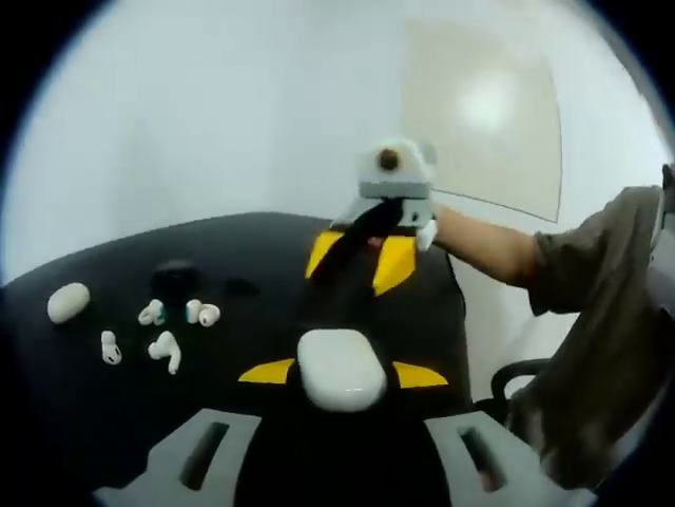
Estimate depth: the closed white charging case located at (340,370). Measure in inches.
roughly 3.7 inches
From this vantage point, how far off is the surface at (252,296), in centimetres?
roughly 19.9 centimetres
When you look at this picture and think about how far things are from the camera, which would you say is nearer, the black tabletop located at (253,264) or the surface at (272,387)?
the surface at (272,387)
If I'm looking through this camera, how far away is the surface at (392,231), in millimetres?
roughly 167 millimetres
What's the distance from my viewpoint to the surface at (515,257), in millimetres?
roughly 262 millimetres
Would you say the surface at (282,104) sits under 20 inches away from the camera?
no
